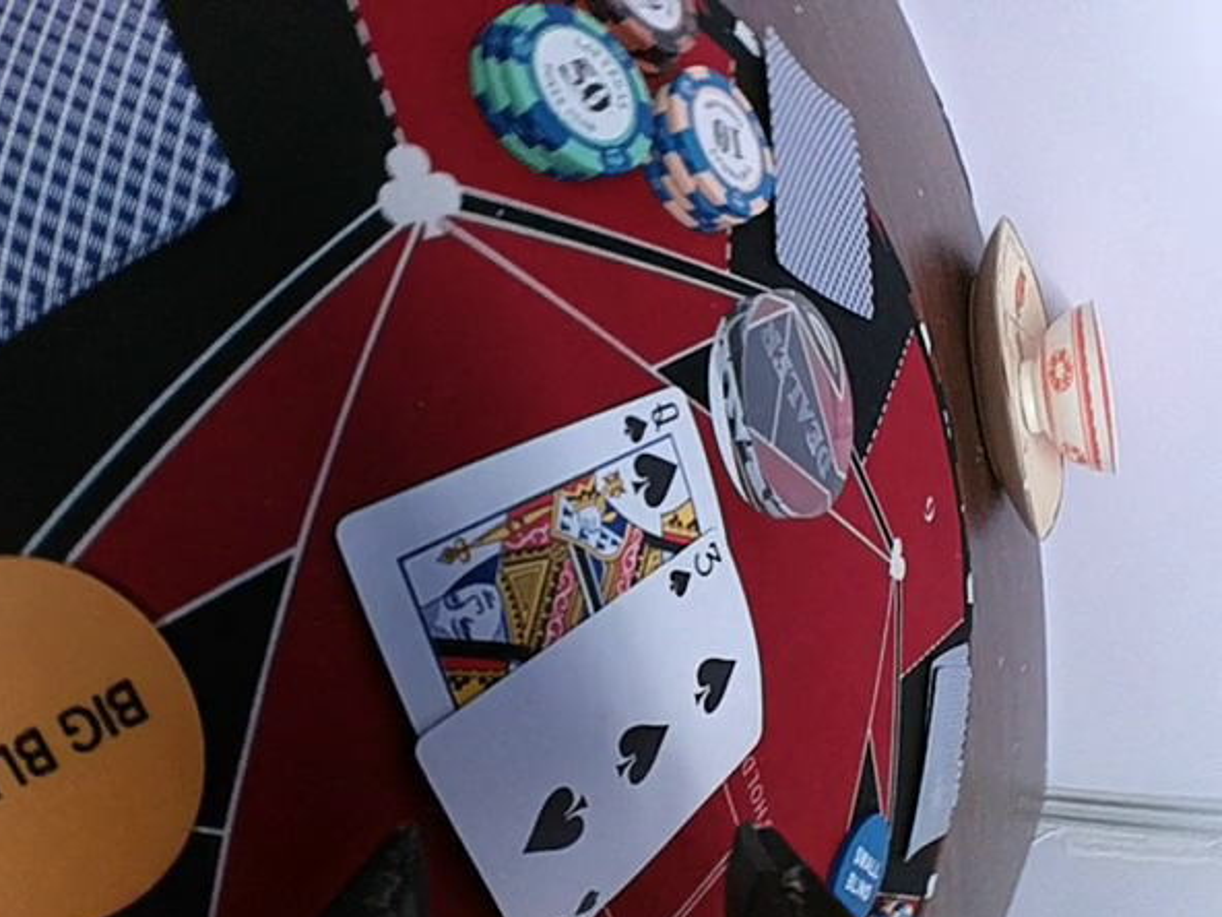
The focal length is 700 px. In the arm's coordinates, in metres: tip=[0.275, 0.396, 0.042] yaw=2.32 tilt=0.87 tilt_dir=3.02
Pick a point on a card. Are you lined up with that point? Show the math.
Card: at (568, 775)
Spot straight below the gripper: (493, 824)
Gap right in the picture ≈ 0.016 m
Gap up in the picture ≈ 0.006 m
Picture right, in the arm's axes = (cos(yaw), sin(yaw)) = (cos(2.32), sin(2.32)) = (-0.681, 0.732)
Picture up, in the arm's axes = (-sin(yaw), cos(yaw)) = (-0.732, -0.681)
Move = gap right · picture right + gap up · picture up = 0.016 · (-0.681, 0.732) + 0.006 · (-0.732, -0.681) = (-0.015, 0.008) m
Target = tip + move = (0.275, 0.396) + (-0.015, 0.008) = (0.260, 0.404) m
Distance to move = √((-0.015)² + 0.008²) = 0.017 m
Lined up (within 0.02 m)? 0.017 < 0.02, so yes
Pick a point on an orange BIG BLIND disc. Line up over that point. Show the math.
Orange BIG BLIND disc: at (50, 717)
Spot straight below the gripper: (493, 824)
Gap right in the picture ≈ -0.068 m
Gap up in the picture ≈ 0.025 m
Picture right, in the arm's axes = (cos(yaw), sin(yaw)) = (cos(2.32), sin(2.32)) = (-0.681, 0.732)
Picture up, in the arm's axes = (-sin(yaw), cos(yaw)) = (-0.732, -0.681)
Move = gap right · picture right + gap up · picture up = -0.068 · (-0.681, 0.732) + 0.025 · (-0.732, -0.681) = (0.028, -0.067) m
Target = tip + move = (0.275, 0.396) + (0.028, -0.067) = (0.303, 0.329) m
Distance to move = √(0.028² + (-0.067)²) = 0.073 m
Lined up before the move (within 0.02 m)? 0.073 ≥ 0.02, so no
